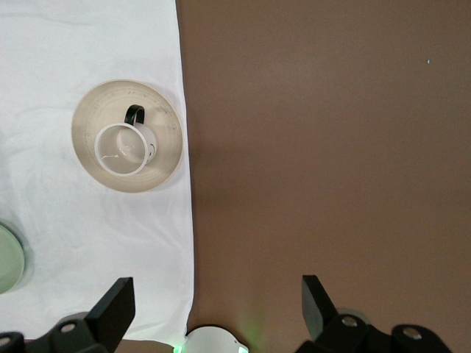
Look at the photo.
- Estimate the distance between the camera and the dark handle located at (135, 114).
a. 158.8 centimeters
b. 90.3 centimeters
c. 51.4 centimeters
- c
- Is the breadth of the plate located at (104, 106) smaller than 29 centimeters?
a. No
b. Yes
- b
